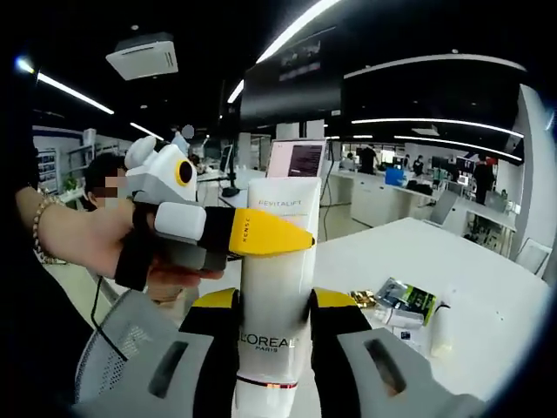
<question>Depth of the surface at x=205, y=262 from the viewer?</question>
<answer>12.7 cm</answer>
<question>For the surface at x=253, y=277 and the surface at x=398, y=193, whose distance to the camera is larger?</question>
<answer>The surface at x=398, y=193</answer>
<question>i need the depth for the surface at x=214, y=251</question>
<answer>11.0 cm</answer>
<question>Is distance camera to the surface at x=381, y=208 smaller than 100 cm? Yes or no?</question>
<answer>No</answer>
